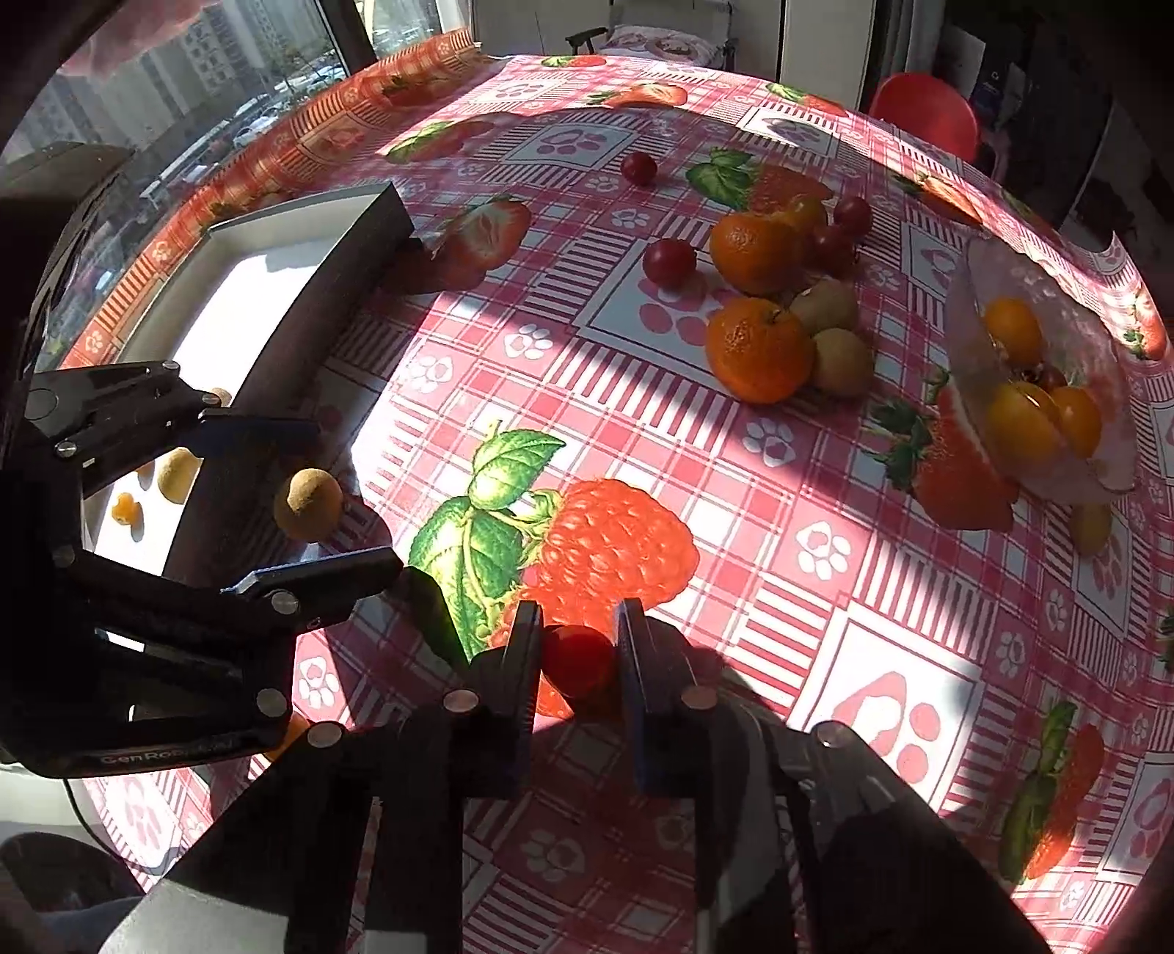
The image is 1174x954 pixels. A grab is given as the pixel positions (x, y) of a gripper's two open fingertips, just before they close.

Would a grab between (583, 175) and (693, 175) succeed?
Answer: Yes

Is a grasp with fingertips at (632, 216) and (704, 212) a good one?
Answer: No

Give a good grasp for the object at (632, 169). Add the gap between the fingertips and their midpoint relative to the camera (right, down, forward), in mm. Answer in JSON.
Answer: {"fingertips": [[605, 178], [669, 173]], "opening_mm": 36, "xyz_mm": [34, -179, 200]}

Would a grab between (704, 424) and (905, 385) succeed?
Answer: No

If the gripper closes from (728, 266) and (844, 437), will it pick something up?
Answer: No

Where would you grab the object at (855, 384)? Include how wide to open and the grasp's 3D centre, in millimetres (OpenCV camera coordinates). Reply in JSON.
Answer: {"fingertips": [[699, 392], [865, 325]], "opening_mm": 85, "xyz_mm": [80, -54, 145]}

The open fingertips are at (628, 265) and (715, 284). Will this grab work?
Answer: No

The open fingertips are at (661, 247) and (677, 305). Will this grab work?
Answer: Yes

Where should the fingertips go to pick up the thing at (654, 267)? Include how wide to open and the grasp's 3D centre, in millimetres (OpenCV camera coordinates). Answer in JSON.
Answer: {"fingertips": [[655, 236], [685, 321]], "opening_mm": 57, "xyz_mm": [39, -94, 168]}

